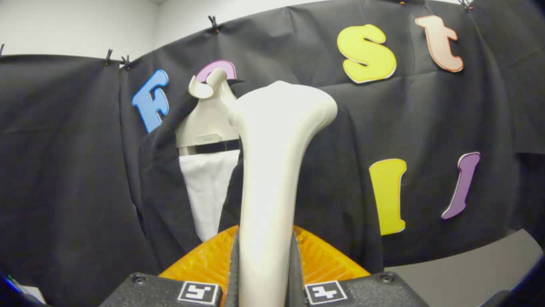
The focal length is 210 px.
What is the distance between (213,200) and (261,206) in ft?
0.716

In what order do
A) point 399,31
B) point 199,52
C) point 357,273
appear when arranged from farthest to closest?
point 199,52, point 399,31, point 357,273

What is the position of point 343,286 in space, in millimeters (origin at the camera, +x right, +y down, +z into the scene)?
(28, 62, 66)

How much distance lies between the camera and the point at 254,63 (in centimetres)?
74.6

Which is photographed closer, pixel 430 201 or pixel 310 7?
pixel 430 201

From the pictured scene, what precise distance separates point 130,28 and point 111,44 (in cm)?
33.9

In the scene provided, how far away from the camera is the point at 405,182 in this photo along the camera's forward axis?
0.586 metres

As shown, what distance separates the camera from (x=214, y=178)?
0.313m

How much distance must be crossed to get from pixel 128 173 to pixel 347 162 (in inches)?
38.28

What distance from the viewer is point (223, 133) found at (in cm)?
32.7

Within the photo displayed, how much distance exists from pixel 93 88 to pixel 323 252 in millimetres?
1157

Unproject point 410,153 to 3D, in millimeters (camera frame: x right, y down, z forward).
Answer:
(438, 7, 576)

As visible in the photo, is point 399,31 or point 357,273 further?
point 399,31

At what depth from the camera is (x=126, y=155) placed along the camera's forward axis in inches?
33.65

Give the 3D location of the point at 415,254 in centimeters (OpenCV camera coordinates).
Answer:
(54.3, 45.1, 58.1)

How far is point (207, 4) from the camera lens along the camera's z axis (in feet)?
4.381

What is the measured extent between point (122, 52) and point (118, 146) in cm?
119.6

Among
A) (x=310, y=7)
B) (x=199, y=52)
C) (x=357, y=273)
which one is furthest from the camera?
(x=199, y=52)

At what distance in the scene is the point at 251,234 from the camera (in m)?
0.113

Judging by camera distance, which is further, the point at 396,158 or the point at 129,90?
the point at 129,90

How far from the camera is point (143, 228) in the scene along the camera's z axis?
836 mm

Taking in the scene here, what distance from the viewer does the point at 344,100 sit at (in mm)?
643

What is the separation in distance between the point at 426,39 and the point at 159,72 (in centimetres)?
114.2
